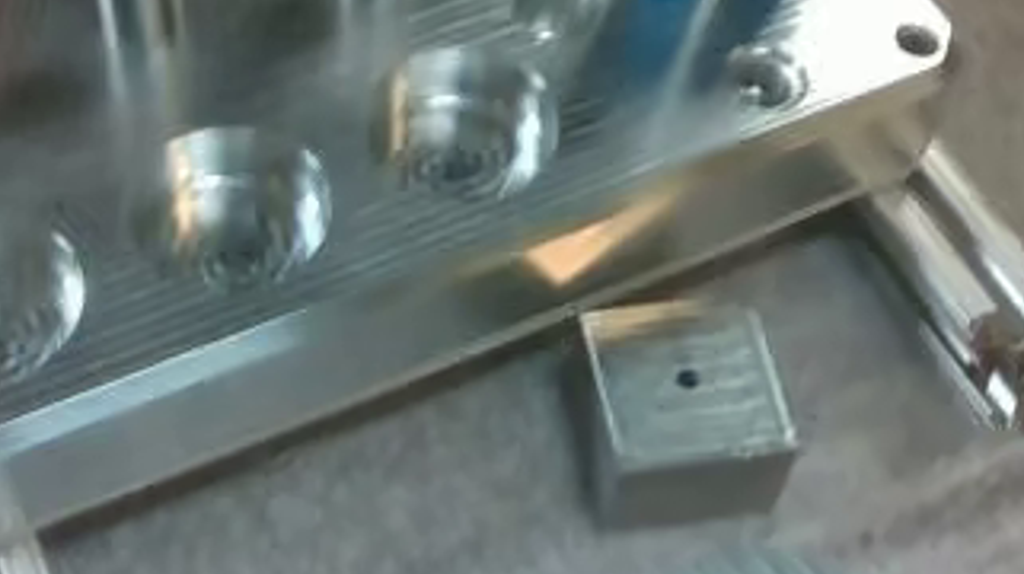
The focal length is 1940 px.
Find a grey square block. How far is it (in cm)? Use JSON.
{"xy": [690, 438], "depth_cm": 39.6}
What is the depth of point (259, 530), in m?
0.409
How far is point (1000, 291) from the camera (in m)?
0.433
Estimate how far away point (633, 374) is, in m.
0.404
